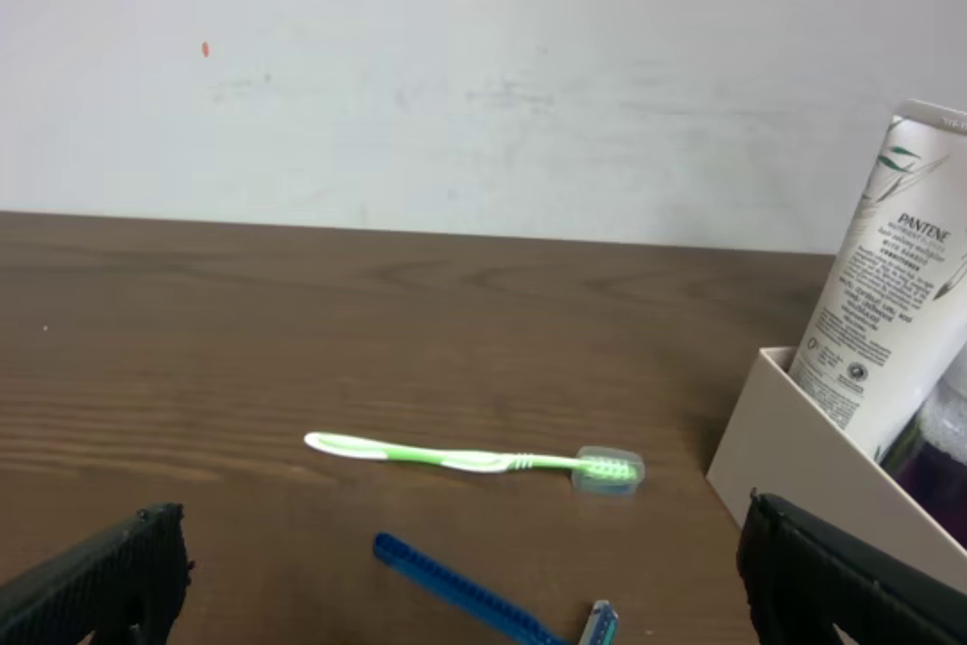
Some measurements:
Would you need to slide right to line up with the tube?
yes
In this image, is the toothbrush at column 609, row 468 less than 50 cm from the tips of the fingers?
yes
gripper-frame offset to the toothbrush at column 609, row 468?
8.6 cm right / 13.7 cm down / 17.8 cm forward
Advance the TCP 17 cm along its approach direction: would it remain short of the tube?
no
